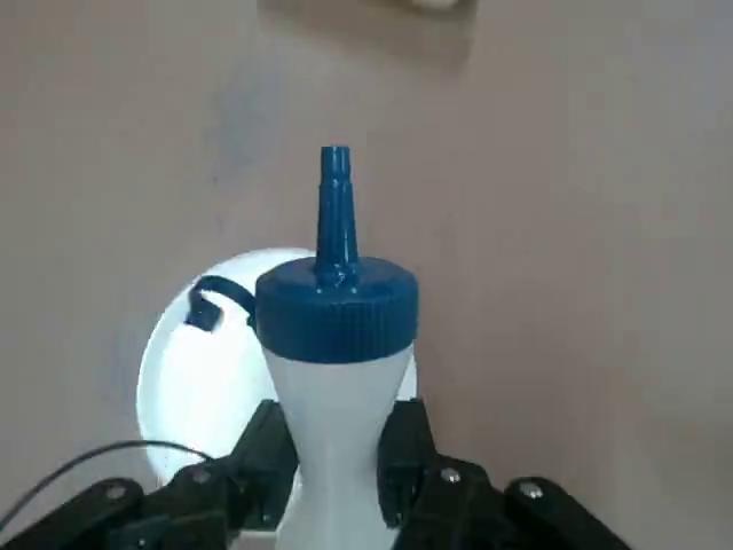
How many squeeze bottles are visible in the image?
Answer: There is one squeeze bottle visible.
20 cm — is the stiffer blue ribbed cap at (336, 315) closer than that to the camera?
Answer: Yes.
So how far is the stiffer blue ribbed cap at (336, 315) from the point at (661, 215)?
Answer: 43.4 cm.
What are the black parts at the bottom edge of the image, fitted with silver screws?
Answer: Gripper jaws
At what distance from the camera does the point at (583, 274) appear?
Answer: 38.9 cm.
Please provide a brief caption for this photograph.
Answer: Squeeze bottle held by a gripper
